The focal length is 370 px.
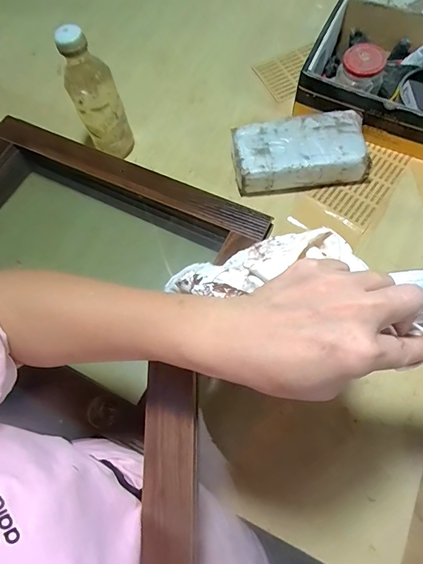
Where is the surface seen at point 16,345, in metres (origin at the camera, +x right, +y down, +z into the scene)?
(-0.148, 0.048, 0.283)

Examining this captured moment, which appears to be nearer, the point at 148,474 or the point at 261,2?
the point at 148,474

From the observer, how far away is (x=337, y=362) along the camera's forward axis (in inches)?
8.11

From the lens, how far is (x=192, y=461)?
29.9 centimetres

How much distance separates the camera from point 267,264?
28.2 centimetres

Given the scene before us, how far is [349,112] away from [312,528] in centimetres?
60.4

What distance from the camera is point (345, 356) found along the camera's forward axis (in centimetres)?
20.4

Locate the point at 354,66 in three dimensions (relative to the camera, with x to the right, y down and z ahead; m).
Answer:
(0.225, -0.338, 0.582)

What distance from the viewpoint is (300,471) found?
0.480 meters

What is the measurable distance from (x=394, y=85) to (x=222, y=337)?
64.8 cm

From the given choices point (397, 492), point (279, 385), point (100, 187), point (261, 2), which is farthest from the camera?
point (261, 2)

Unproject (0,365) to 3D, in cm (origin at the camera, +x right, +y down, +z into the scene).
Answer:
(-15.9, 6.3, 27.9)

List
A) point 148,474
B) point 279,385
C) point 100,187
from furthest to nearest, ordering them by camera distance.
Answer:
point 100,187 → point 148,474 → point 279,385

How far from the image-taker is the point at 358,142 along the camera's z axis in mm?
583

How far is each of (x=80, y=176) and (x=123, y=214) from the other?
0.305 feet

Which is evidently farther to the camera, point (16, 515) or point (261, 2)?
point (261, 2)

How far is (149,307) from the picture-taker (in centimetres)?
25.9

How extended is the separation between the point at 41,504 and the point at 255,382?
15.0 cm

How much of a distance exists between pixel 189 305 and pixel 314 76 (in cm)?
51.7

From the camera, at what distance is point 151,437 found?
1.033 ft

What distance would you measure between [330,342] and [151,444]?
0.188 m

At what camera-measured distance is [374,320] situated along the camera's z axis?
216mm

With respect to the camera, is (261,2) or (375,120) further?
(261,2)
